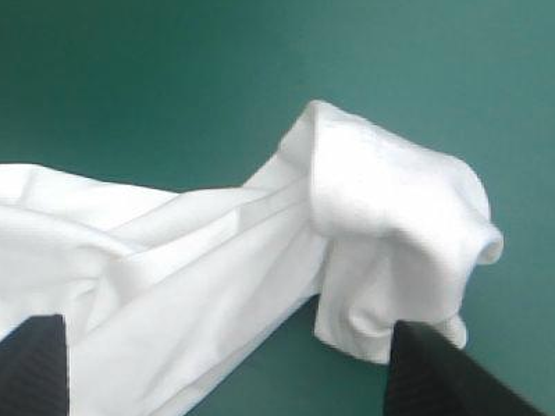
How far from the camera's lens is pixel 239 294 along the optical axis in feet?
0.892

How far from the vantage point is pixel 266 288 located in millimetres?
272

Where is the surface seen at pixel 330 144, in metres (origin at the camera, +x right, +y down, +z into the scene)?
(0.017, -0.021, 0.224)

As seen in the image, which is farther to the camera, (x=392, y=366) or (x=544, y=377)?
(x=544, y=377)

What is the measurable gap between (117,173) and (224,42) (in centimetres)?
7.3

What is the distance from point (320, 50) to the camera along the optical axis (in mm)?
283

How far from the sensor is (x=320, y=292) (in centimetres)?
27.6

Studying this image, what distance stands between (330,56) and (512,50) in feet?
0.225

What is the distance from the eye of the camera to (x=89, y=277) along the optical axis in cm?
28.4

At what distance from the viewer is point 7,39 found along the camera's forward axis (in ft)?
0.997

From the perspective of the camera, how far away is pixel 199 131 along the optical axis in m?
0.289

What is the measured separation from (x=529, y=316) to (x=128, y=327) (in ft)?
0.498

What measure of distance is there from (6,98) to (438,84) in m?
0.188

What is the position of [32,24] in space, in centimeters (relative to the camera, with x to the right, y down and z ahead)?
(-11.1, -8.3, 30.3)

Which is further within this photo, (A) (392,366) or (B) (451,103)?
(B) (451,103)

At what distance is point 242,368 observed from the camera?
0.280 metres

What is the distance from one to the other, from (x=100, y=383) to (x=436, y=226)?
0.150 m

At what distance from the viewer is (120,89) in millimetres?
296

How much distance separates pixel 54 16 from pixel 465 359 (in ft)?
0.846

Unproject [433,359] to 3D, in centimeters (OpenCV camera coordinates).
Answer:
(2.3, 2.2, 10.5)

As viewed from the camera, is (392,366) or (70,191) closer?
(392,366)
